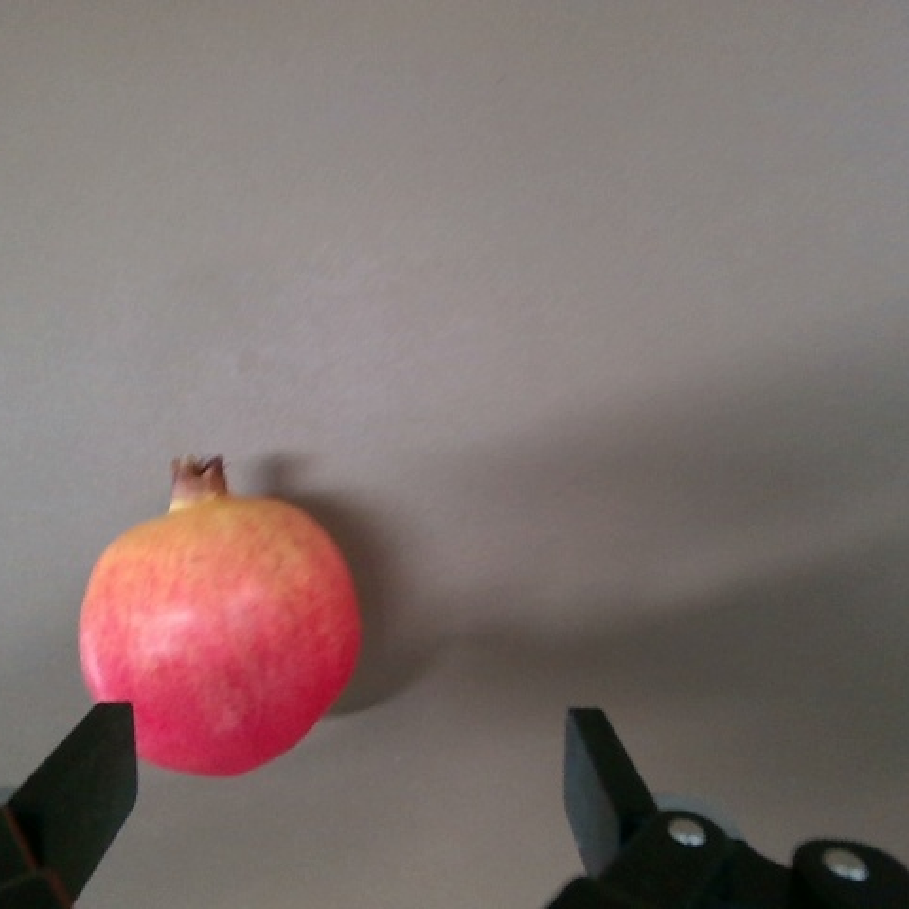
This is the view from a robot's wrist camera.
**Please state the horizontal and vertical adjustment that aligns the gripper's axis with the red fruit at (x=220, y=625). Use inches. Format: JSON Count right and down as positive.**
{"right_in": -1.3, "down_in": -0.7}

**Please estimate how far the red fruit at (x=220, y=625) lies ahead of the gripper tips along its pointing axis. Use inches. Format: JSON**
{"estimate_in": 0.6}

